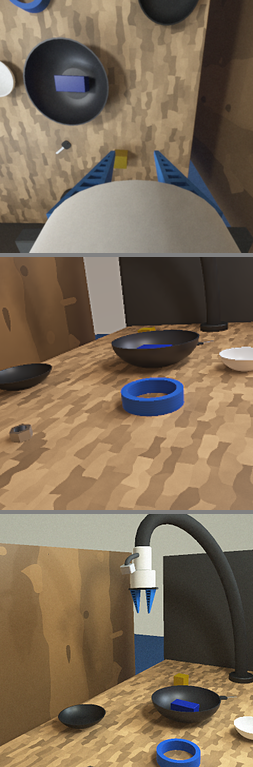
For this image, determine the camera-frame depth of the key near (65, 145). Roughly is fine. About 47 centimetres.
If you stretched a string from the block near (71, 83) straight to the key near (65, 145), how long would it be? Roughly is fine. About 20 centimetres.
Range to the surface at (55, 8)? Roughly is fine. About 35 centimetres.
